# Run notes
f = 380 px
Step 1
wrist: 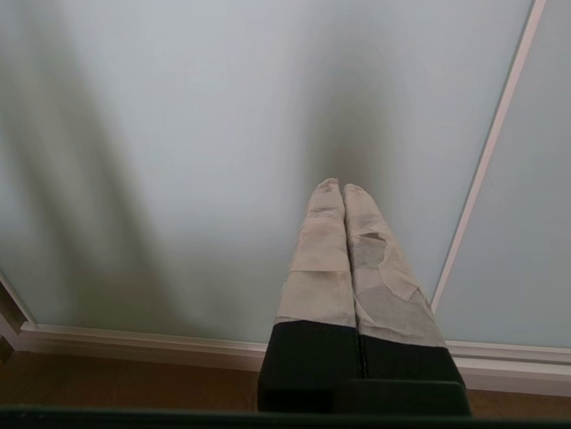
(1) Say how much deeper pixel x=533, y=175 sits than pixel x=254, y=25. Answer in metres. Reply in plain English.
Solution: About 0.073 m further away.
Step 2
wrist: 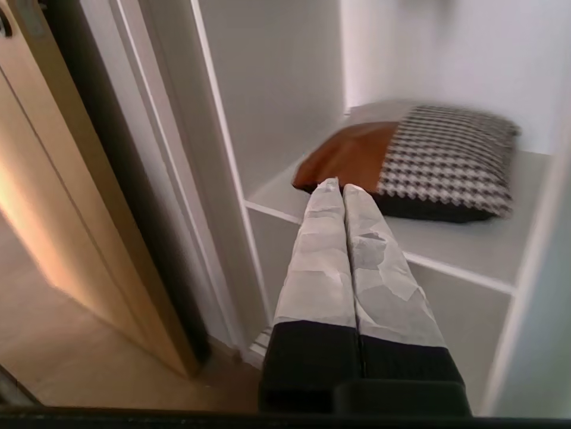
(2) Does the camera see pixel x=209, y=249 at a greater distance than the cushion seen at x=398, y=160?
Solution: Yes.
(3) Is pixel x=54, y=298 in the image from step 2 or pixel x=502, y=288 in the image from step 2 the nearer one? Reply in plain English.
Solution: Pixel x=502, y=288 in the image from step 2, I think.
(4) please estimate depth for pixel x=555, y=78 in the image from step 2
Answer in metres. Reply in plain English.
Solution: About 0.758 m from the camera.
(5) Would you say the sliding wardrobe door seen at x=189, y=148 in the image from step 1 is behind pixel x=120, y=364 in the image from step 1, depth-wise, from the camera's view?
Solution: No.
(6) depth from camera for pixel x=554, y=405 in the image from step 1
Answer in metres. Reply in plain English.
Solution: 0.786 m or so.
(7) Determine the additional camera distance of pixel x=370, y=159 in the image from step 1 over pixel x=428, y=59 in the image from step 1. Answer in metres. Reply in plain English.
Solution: 0.085 m farther.
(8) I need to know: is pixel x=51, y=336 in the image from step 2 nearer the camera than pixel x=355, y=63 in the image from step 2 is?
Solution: No.
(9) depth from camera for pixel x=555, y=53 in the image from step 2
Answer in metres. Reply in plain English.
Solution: It's 0.735 m away.
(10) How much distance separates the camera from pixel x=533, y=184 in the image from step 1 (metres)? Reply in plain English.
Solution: Roughly 0.502 m from the viewpoint.
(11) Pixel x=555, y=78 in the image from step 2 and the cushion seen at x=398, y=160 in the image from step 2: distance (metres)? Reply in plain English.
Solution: Close to 0.385 m.
